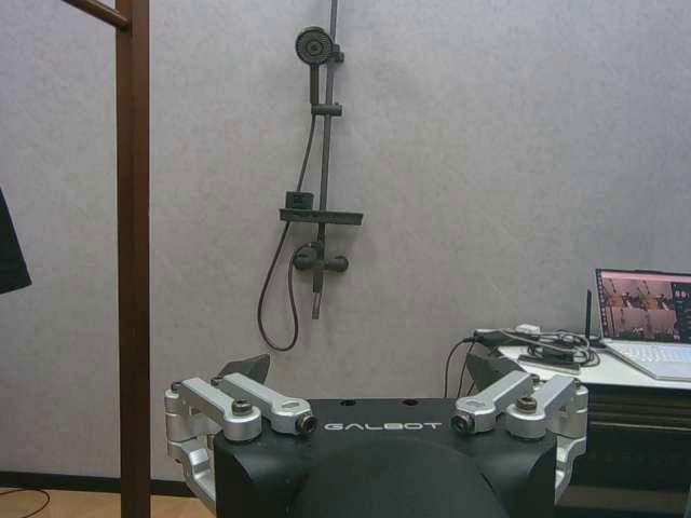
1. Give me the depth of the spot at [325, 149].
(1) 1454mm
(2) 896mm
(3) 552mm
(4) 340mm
1
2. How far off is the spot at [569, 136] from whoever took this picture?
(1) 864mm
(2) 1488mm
2
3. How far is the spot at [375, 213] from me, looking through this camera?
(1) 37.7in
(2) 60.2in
2
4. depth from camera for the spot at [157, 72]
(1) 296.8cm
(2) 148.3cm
2
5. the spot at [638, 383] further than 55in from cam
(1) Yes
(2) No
2
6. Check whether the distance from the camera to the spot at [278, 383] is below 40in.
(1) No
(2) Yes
1
